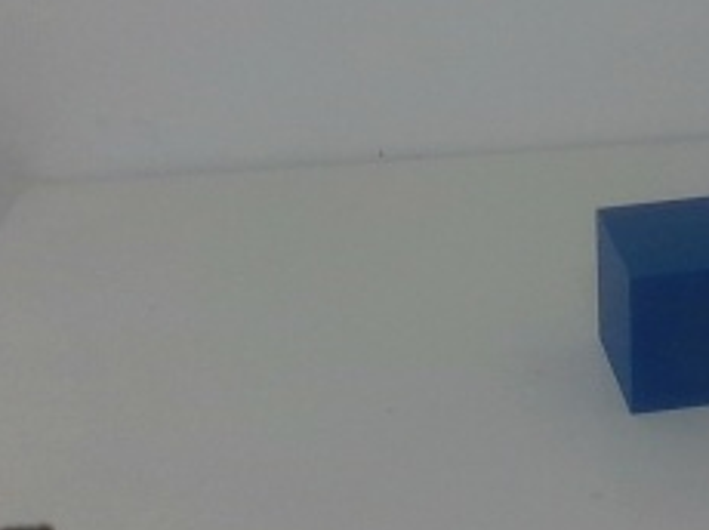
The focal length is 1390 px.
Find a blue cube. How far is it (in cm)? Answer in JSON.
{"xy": [688, 303], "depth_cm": 42.5}
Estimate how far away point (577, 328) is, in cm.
50.1
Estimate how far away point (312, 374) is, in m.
0.487
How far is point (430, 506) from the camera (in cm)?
41.4
